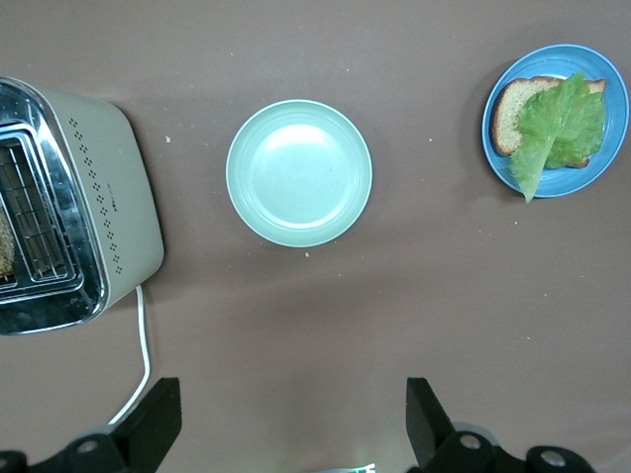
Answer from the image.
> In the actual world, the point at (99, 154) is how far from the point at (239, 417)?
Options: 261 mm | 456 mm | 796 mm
456 mm
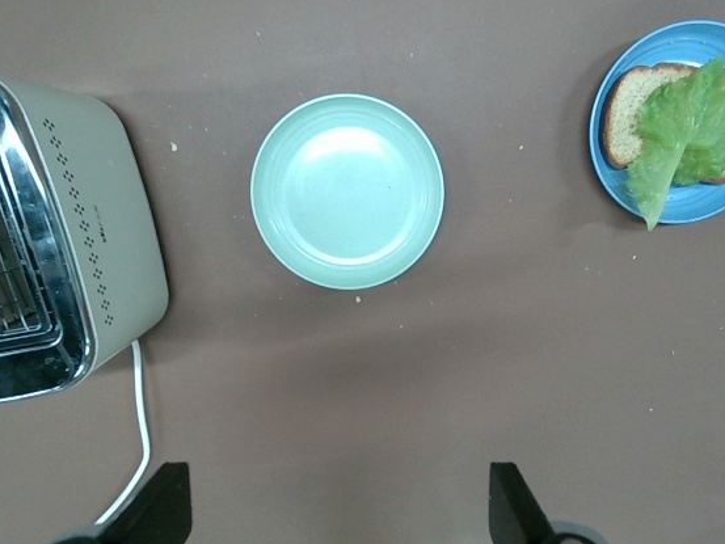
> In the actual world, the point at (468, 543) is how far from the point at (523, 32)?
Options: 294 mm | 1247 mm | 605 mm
605 mm
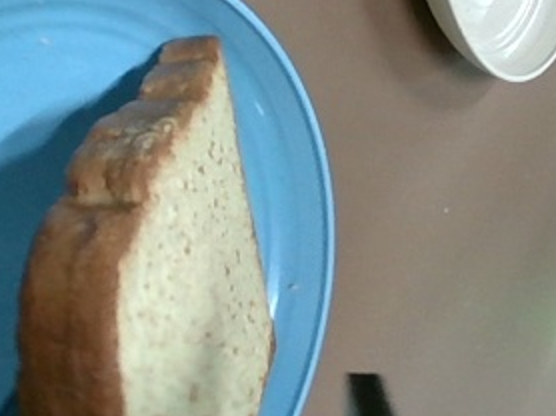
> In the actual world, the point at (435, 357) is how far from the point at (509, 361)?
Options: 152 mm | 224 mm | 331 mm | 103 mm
103 mm
